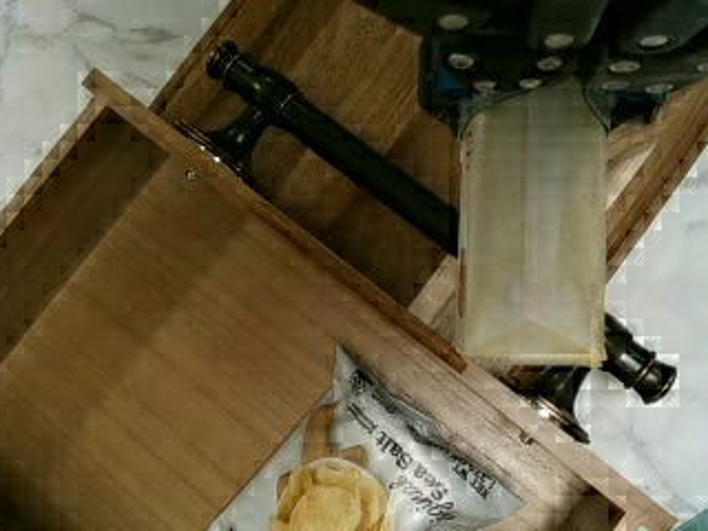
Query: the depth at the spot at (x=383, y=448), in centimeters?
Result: Roughly 36.1 centimeters from the viewpoint.
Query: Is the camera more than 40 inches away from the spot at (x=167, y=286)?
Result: No
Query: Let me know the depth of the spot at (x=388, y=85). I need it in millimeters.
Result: About 453 millimeters from the camera.
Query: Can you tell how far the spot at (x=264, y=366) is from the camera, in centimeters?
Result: Around 42.7 centimeters.
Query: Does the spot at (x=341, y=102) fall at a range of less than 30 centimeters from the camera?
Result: No
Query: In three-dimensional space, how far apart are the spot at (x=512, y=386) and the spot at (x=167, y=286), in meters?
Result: roughly 0.230 meters
